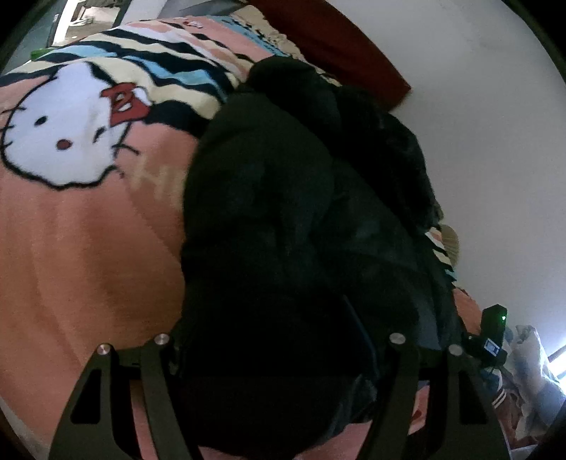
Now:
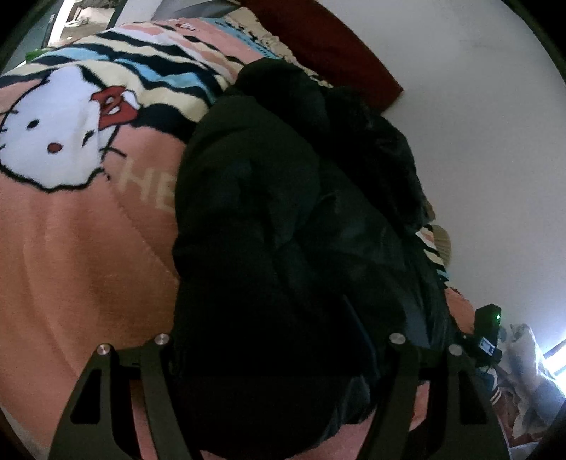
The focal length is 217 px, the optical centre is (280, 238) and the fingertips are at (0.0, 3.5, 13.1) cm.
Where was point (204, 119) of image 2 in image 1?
[217, 116]
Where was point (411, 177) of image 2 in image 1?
[421, 176]
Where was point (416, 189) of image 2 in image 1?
[426, 188]
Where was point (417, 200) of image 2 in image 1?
[427, 200]
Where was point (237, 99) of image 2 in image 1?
[249, 96]
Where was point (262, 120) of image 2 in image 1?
[276, 118]
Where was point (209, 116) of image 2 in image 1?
[222, 113]
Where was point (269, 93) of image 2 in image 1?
[280, 91]
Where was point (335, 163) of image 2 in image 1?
[348, 163]
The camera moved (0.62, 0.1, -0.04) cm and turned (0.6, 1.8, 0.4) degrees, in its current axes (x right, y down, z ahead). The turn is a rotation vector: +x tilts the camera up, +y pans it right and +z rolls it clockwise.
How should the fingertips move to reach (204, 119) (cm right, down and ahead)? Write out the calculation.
Match in image 1: (217, 116)
Lens distortion: too large to triangulate
Estimated depth ≈ 14.2 cm
Right of the camera ≈ -5.9 cm
Down from the camera ≈ -9.2 cm
Offset = (right, down, depth) - fingertips = (-5.9, -9.2, 14.2) - (0.0, 3.5, 13.1) = (-5.9, -12.7, 1.1) cm
Between the fingers? no
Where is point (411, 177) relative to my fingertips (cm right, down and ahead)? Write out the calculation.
Match in image 1: (421, 176)
Lens distortion: too large to triangulate
Estimated depth ≈ 26.7 cm
Right of the camera ≈ 19.1 cm
Down from the camera ≈ -8.9 cm
Offset = (right, down, depth) - fingertips = (19.1, -8.9, 26.7) - (0.0, 3.5, 13.1) = (19.1, -12.4, 13.6) cm
Between the fingers? no
